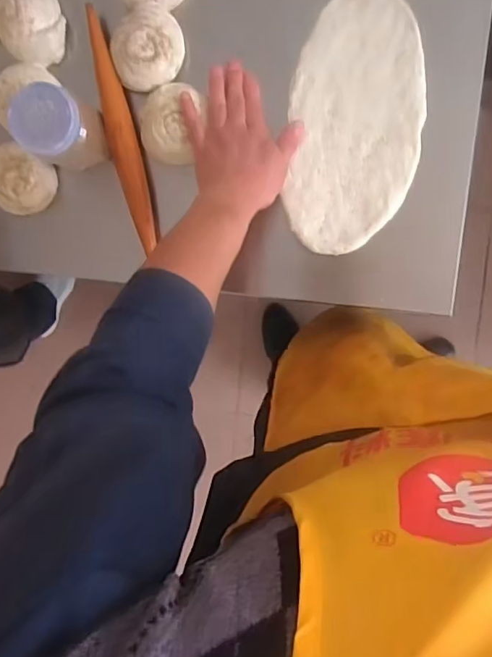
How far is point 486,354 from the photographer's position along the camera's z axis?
1.390 metres

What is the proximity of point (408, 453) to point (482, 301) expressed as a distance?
1143 mm

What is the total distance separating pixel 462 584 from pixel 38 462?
0.218 m

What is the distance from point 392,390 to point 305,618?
325 mm

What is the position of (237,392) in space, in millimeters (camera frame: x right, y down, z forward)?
(-22, 170, 1460)

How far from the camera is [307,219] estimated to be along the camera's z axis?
597 mm

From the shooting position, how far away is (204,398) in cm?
142.5

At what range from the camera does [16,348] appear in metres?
1.158

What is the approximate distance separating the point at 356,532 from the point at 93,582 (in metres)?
0.122

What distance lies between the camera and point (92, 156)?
2.006 ft

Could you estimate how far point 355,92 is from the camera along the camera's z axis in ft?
1.896

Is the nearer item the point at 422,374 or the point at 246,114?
the point at 422,374

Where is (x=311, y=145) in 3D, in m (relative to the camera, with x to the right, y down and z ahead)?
(0.073, -0.204, 0.589)

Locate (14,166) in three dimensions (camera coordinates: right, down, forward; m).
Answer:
(-0.267, -0.187, 0.613)

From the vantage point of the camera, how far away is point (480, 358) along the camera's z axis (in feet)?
4.573

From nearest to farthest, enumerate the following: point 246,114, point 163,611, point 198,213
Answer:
point 163,611
point 198,213
point 246,114

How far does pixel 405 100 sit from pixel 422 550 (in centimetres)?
48.2

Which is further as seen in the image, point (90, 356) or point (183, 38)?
point (183, 38)

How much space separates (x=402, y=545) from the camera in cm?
25.2

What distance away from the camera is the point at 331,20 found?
0.567 meters

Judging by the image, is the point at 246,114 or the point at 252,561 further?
the point at 246,114

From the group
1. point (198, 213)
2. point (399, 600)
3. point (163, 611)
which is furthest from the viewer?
point (198, 213)

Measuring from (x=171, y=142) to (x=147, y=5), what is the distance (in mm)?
149
